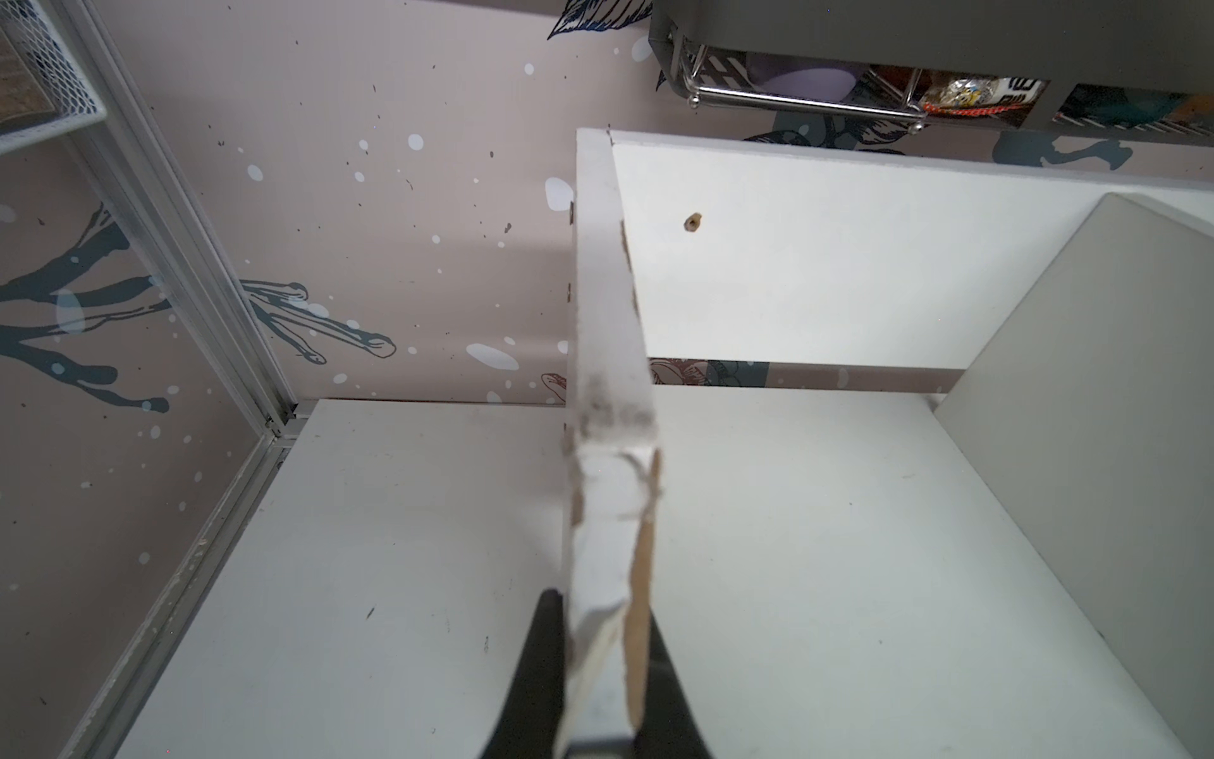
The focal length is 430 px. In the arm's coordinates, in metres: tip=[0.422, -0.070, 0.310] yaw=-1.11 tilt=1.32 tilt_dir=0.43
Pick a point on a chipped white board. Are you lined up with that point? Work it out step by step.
Chipped white board: pixel (849, 259)
Spot straight below the gripper: (600, 612)
Gap right in the image ≈ 0.090 m
Gap up in the image ≈ 0.104 m
Image right, in the arm's axes = (cos(yaw), sin(yaw)) = (cos(-1.11), sin(-1.11)) = (0.445, -0.896)
Image up, in the arm's axes = (-sin(yaw), cos(yaw)) = (0.896, 0.445)
Move = gap right · image right + gap up · image up = 0.090 · (0.445, -0.896) + 0.104 · (0.896, 0.445) = (0.133, -0.034) m
Goal = tip + move = (0.422, -0.070) + (0.133, -0.034) = (0.555, -0.104) m
Distance to move = √(0.133² + (-0.034)²) = 0.137 m
Lined up (within 0.02 m)? 0.137 ≥ 0.02, so no
